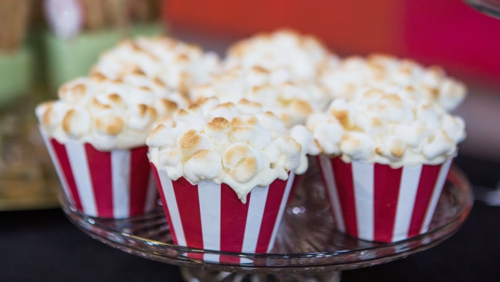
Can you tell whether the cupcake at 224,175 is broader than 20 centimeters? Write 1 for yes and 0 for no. 0
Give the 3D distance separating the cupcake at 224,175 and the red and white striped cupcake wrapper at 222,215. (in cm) I get 2 centimeters.
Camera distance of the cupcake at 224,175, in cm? The depth is 41 centimeters.
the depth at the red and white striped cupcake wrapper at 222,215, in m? About 0.42 meters from the camera.
